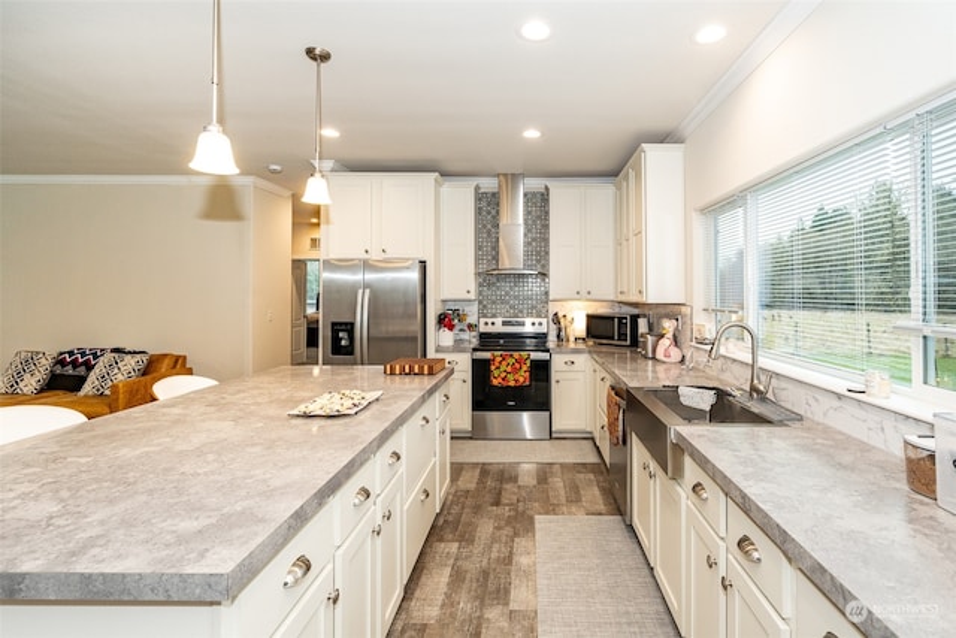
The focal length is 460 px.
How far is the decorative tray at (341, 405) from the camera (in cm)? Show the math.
Edge pixels: (288, 415), (382, 391)
True span ≈ 38.3 cm
Apparent span = √((382 - 288)² + (415 - 391)²) = 97 px
Depth = focal length × true span / apparent span = 460 × 38.3 / 97 = 181.6 cm
